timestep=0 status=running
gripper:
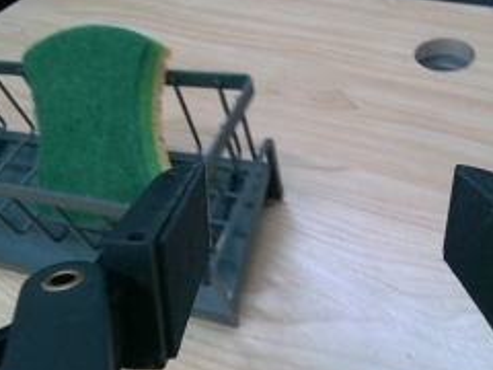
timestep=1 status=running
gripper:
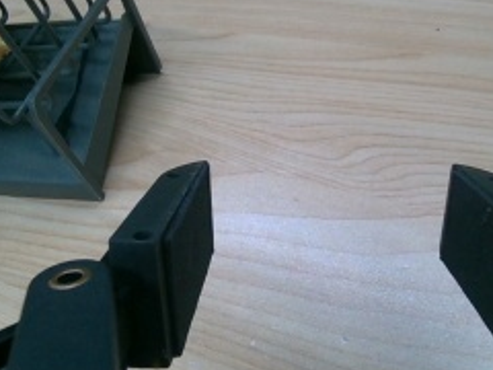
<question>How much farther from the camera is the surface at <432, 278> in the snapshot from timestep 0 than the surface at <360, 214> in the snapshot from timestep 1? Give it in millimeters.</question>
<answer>61 millimeters</answer>
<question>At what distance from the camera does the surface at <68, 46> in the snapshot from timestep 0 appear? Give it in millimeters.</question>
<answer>235 millimeters</answer>
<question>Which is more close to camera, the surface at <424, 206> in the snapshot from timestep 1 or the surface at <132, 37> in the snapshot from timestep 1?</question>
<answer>the surface at <424, 206> in the snapshot from timestep 1</answer>
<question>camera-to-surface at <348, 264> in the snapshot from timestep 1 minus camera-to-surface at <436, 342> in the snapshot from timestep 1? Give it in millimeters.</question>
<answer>24 millimeters</answer>
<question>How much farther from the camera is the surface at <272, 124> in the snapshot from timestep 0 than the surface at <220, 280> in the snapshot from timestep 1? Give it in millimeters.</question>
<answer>173 millimeters</answer>
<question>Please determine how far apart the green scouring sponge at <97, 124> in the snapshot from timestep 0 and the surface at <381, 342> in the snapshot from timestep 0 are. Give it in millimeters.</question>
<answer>182 millimeters</answer>
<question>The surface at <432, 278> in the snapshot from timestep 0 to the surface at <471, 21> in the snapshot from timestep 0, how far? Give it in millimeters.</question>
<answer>271 millimeters</answer>
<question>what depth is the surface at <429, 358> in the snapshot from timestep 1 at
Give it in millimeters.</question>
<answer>145 millimeters</answer>
